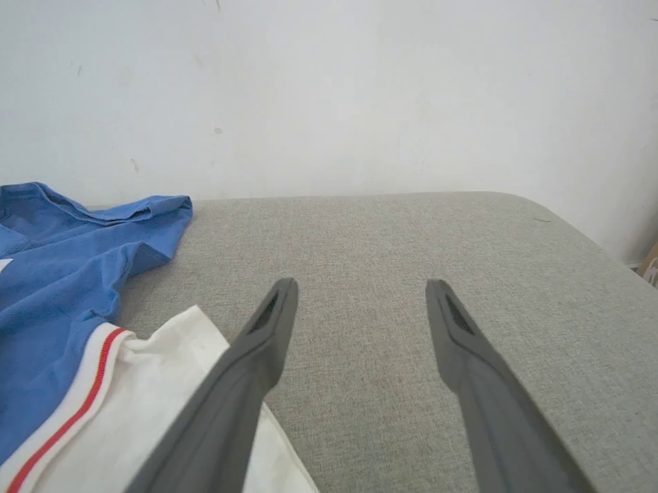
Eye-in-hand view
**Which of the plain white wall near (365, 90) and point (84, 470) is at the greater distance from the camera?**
plain white wall near (365, 90)

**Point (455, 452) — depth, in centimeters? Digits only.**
16.3

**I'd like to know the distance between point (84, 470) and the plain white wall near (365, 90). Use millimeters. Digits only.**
484

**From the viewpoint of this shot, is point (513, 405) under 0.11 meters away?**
yep

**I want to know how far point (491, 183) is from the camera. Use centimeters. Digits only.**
58.0

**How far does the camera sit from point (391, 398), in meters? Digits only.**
0.186

